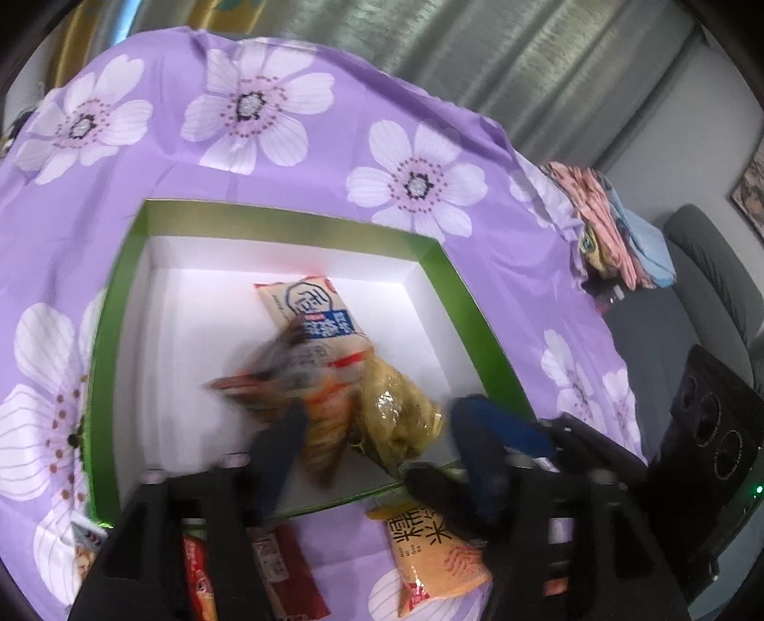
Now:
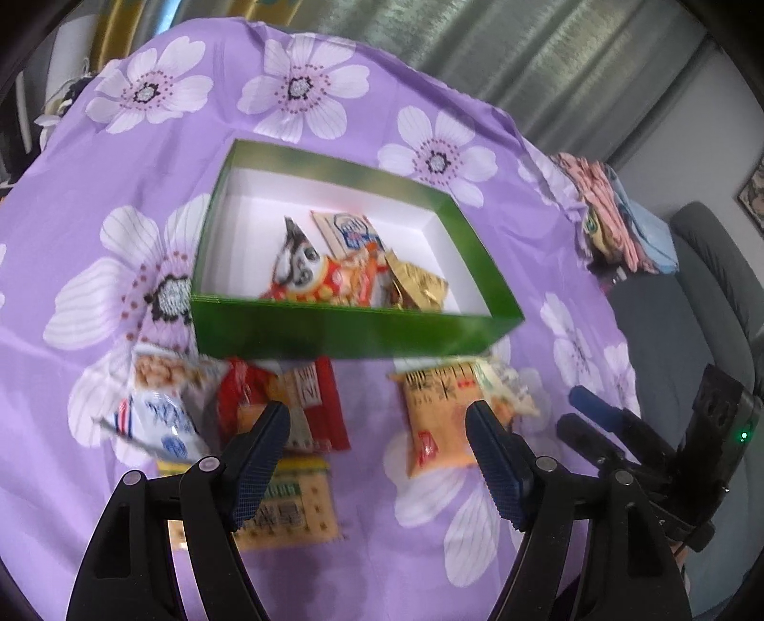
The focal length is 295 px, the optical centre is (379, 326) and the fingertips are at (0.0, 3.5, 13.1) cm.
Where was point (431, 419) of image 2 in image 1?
[422, 568]
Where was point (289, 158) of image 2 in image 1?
[221, 216]
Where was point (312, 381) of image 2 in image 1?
[274, 556]
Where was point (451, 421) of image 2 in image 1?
[444, 565]
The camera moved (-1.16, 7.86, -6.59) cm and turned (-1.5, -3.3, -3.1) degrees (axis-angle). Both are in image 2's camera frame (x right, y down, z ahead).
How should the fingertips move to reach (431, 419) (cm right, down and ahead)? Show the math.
Match in image 1: (422, 568)
Lens distortion: too large to triangulate
Depth ≈ 19.8 cm
Right of the camera ≈ 3.7 cm
Down from the camera ≈ 6.6 cm
From the fingertips = (right, down, depth) − fingertips = (3.7, 6.6, 19.8) − (0.0, 3.5, 13.1) = (3.7, 3.1, 6.7) cm
Would closing now pinch that exact spot? no
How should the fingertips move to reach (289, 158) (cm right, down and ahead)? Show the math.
Match in image 1: (221, 216)
Lens distortion: too large to triangulate
Depth ≈ 25.2 cm
Right of the camera ≈ -9.1 cm
Down from the camera ≈ -17.0 cm
From the fingertips = (right, down, depth) − fingertips = (-9.1, -17.0, 25.2) − (0.0, 3.5, 13.1) = (-9.1, -20.5, 12.1) cm
Would closing now pinch that exact spot? no
